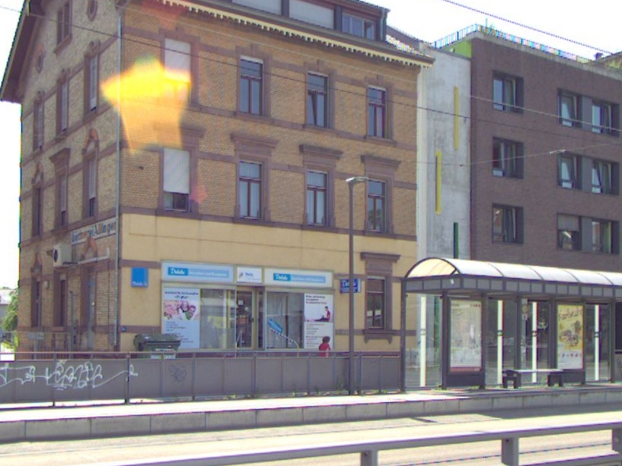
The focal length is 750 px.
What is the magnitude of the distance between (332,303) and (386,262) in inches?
126

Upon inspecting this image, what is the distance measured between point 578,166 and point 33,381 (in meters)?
32.9

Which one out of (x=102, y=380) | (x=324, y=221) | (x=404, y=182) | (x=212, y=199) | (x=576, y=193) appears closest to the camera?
(x=102, y=380)

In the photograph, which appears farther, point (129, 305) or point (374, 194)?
point (374, 194)

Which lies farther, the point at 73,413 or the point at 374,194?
the point at 374,194

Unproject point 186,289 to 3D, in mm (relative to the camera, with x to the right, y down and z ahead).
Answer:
(-4285, 1857, 25387)

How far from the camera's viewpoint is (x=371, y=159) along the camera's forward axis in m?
31.2

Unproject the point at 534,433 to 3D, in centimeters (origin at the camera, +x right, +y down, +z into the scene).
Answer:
(331, 289, 1143)

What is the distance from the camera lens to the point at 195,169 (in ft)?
85.7

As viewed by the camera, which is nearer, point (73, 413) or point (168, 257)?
point (73, 413)

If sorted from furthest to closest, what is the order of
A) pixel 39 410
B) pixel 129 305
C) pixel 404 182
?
pixel 404 182 > pixel 129 305 > pixel 39 410

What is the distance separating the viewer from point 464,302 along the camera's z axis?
1942cm

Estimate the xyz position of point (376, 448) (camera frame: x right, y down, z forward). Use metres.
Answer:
(0.81, 2.61, 9.40)

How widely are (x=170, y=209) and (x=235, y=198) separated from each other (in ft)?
8.92

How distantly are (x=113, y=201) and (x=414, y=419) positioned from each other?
14.9 metres

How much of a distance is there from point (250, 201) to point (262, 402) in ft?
52.3

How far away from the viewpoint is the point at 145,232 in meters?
24.8

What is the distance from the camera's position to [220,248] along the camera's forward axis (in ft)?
86.9

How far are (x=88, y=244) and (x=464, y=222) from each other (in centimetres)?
1685

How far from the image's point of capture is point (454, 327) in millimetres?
19094

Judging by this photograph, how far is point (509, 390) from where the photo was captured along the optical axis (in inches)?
661

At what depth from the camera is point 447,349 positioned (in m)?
18.9

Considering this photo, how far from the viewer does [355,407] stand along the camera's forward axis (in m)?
14.0
